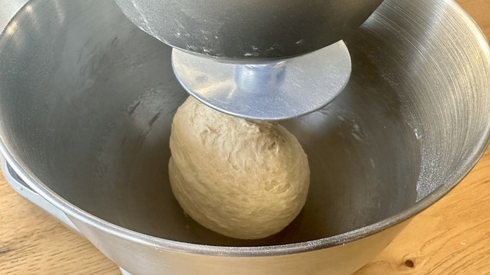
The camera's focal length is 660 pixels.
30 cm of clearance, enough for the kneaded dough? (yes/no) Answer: Yes.
